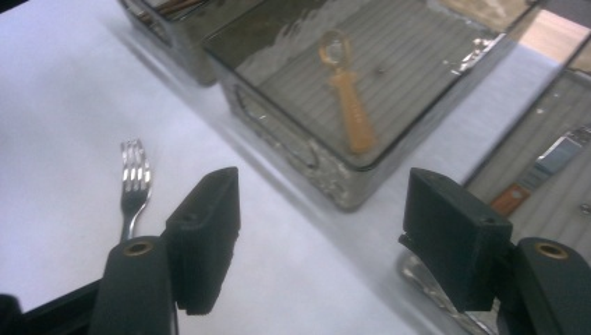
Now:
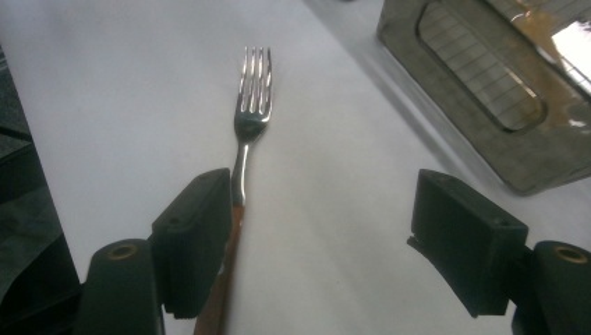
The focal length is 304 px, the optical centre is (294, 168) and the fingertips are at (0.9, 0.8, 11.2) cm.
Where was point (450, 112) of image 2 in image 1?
[287, 158]
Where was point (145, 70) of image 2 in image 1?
[45, 174]
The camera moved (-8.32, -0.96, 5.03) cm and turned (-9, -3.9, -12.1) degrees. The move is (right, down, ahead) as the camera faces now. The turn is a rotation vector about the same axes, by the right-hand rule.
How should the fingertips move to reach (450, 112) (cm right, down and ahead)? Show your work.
Match in image 1: (287, 158)
Lens distortion: small
Corrected for the turn = (287, 158) rotated by (9, 3.9, 12.1) degrees = (315, 111)
Disparity in x = 315 - 450 = -135 px
Pixels from centre = 315 - 294 = 21 px
Depth = (focal length * move right - pixels from centre * move ahead) / disparity = (304 * (-8.32) - 21 * 5.03) / (-135) = (-2529.28 - 105.63) / (-135) = -2634.91 / (-135) = 19.5 cm
Right of the camera ~ 10.1 cm
Down from the camera ~ -3.7 cm
From the fingertips = (right, down, depth) - fingertips = (10.1, -3.7, 19.5) - (0.9, 0.8, 11.2) = (9.2, -4.5, 8.3) cm
Would closing now pinch that exact spot? no
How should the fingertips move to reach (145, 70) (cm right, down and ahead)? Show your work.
Match in image 1: (45, 174)
Lens distortion: small
Corrected for the turn = (45, 174) rotated by (9, 3.9, 12.1) degrees = (82, 78)
Disparity in x = 82 - 145 = -63 px
Pixels from centre = 82 - 294 = -212 px
Depth = (focal length * move right - pixels from centre * move ahead) / disparity = (304 * (-8.32) - (-212) * 5.03) / (-63) = (-2529.28 - (-1066.36)) / (-63) = -1462.92 / (-63) = 23.2 cm
Right of the camera ~ -11.5 cm
Down from the camera ~ -7.6 cm
From the fingertips = (right, down, depth) - fingertips = (-11.5, -7.6, 23.2) - (0.9, 0.8, 11.2) = (-12.4, -8.4, 12.0) cm
Would closing now pinch that exact spot? no
